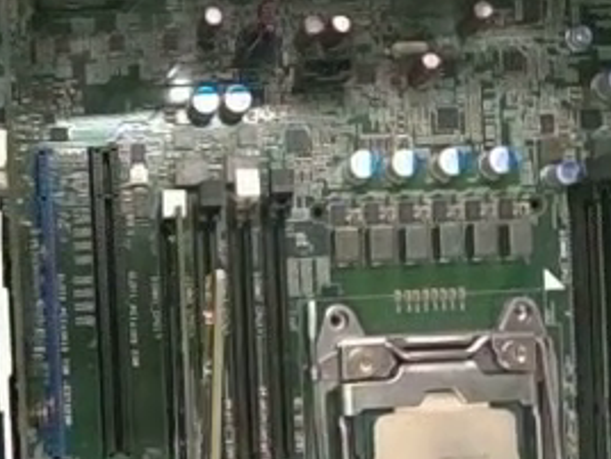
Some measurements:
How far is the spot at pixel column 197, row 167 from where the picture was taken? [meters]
0.263 meters
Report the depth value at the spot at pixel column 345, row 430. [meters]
0.266 meters
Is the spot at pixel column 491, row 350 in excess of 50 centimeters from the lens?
nope
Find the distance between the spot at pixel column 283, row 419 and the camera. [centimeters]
26.5 centimeters
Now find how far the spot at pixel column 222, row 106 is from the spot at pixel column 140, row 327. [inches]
2.7 inches
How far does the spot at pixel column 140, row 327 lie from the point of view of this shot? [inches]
10.3 inches
